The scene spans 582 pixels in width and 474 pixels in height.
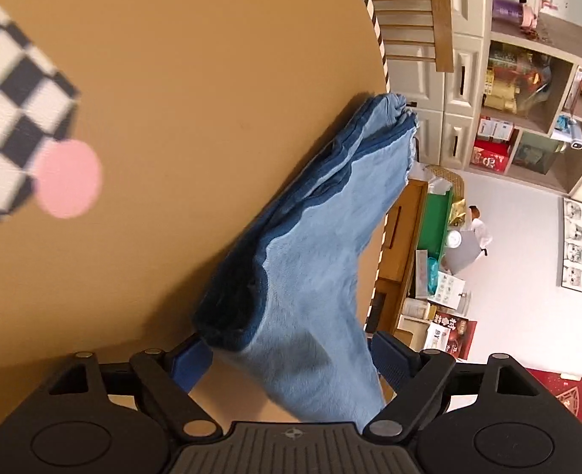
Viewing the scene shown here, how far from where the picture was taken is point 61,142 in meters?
0.082

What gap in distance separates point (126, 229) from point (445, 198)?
3.960ft

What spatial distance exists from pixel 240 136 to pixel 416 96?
1.406 meters

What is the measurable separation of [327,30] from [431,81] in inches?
46.73

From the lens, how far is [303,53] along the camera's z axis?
0.217 m

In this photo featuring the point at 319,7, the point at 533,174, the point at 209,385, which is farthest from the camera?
the point at 533,174

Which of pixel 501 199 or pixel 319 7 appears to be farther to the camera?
pixel 501 199

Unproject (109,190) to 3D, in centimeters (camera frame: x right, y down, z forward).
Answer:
(-6.8, -1.8, 10.4)

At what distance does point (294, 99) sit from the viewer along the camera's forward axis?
0.710 feet

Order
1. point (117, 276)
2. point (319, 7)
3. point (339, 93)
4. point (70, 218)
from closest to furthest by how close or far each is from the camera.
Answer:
1. point (70, 218)
2. point (117, 276)
3. point (319, 7)
4. point (339, 93)

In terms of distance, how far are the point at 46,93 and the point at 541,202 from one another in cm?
191.2

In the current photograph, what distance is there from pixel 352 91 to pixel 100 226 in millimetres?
307

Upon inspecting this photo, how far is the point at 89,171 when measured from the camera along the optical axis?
0.310ft

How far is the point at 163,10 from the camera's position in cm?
10.3

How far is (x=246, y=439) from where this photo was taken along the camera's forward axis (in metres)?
0.054

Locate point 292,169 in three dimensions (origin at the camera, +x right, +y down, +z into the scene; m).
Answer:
(0.001, -0.050, 0.229)

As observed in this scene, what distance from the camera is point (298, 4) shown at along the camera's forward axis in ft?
0.644

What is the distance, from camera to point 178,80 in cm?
12.2

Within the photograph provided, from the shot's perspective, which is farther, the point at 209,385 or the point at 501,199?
the point at 501,199

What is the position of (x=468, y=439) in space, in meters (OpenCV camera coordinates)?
(0.037, 0.041, 0.047)

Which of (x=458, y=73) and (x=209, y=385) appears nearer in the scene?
(x=209, y=385)

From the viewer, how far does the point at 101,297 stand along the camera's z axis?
10.4 centimetres

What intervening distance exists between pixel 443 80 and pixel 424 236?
27.64 inches
